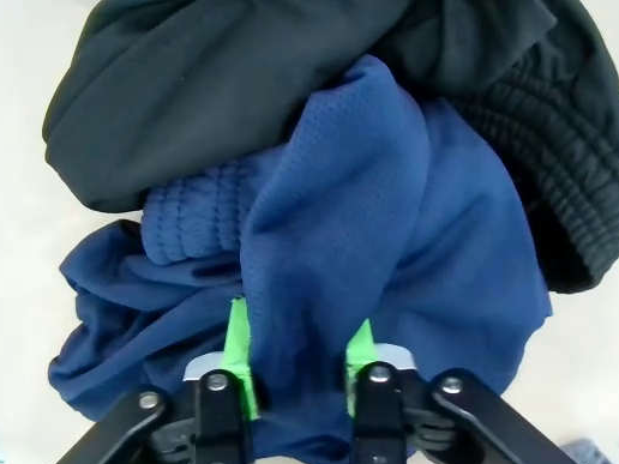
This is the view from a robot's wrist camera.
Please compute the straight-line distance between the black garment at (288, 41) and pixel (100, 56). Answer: 5.7 cm.
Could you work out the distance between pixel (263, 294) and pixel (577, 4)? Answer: 15.0 cm.
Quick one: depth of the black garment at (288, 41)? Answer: 11.0 cm.
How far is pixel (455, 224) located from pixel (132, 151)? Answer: 10.1 cm.
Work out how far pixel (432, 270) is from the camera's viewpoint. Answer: 13.7 cm.
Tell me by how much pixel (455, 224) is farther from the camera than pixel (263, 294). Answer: 2.3 cm.
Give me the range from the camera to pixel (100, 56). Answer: 11.3 cm.
